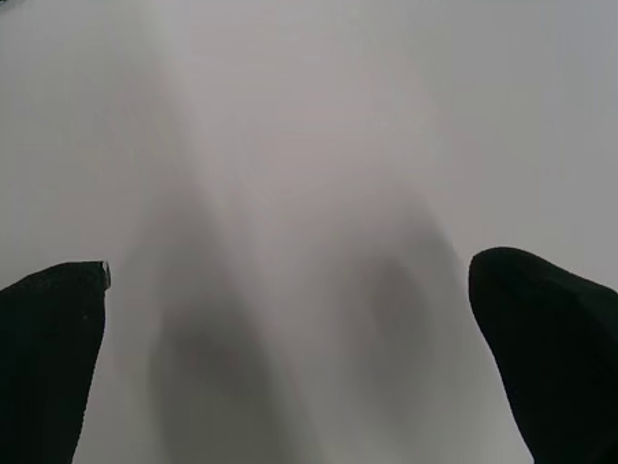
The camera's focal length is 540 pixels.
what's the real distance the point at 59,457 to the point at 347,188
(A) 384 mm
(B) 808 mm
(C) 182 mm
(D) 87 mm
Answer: (D)
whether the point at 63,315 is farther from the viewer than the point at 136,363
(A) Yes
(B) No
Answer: (B)
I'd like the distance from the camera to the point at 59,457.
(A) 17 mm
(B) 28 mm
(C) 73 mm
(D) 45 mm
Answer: (C)
